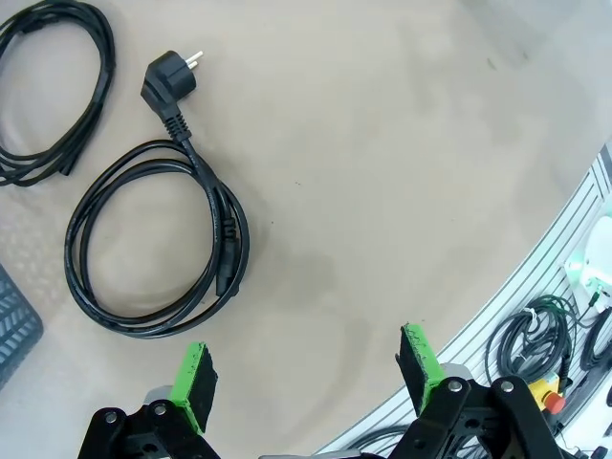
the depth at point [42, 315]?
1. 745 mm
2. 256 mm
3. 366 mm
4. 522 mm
2

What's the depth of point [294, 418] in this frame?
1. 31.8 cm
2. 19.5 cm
1

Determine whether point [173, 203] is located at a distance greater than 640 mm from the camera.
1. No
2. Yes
1

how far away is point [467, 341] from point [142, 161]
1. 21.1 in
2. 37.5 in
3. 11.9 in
1

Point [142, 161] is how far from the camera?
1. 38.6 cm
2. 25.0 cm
2

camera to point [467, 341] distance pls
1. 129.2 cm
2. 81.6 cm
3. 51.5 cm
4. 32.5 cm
3

